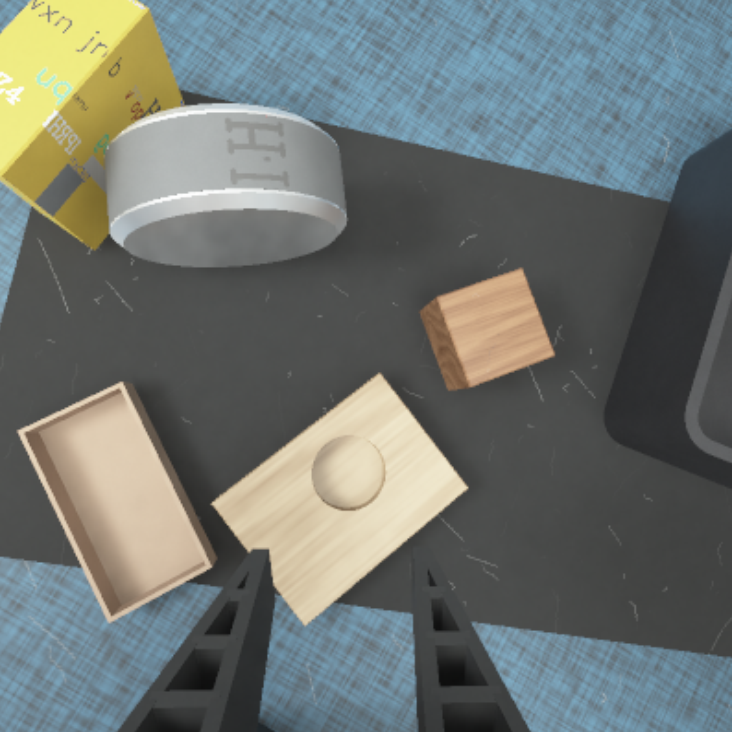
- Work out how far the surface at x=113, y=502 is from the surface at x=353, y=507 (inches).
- 3.8 inches
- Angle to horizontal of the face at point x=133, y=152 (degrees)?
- 39 deg
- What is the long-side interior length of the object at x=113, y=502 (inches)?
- 3.0 inches
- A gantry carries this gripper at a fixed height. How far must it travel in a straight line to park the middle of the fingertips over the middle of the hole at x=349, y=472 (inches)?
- 0.6 inches
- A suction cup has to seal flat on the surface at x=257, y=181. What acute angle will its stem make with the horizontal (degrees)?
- 74 deg
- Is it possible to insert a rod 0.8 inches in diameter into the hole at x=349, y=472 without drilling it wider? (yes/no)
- Yes
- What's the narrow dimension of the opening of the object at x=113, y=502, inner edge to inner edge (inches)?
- 1.5 inches
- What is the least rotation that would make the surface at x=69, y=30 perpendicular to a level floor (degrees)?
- 90 deg
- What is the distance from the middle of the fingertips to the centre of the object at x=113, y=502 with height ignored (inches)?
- 3.1 inches
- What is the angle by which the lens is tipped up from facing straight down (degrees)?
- 7 deg
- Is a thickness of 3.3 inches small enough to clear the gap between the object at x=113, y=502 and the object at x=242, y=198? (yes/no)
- No
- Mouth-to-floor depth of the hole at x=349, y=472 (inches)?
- 0.4 inches
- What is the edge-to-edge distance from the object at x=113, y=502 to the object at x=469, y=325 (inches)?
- 4.7 inches
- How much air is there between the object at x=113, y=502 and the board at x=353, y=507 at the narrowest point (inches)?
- 0.4 inches
